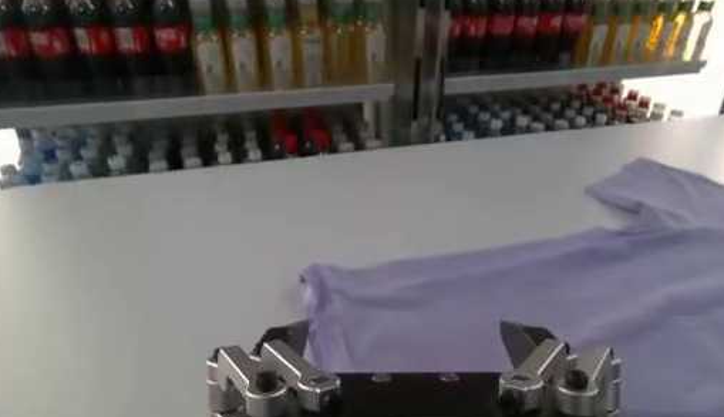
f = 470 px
Kindly provide the distance between the T-shirt at 605,291 and pixel 569,204. Measure in inches. -> 5.5
which of the T-shirt at 605,291 and pixel 569,204 does the camera see from farther away -> pixel 569,204
Pixel 627,4 is less than 66 inches from camera, true? Answer yes or no. -> yes
If I'm looking through this camera, how far away is pixel 73,235 (inches)? -> 16.8
What distance separates pixel 326,73 from the camera (inches)? -> 42.6
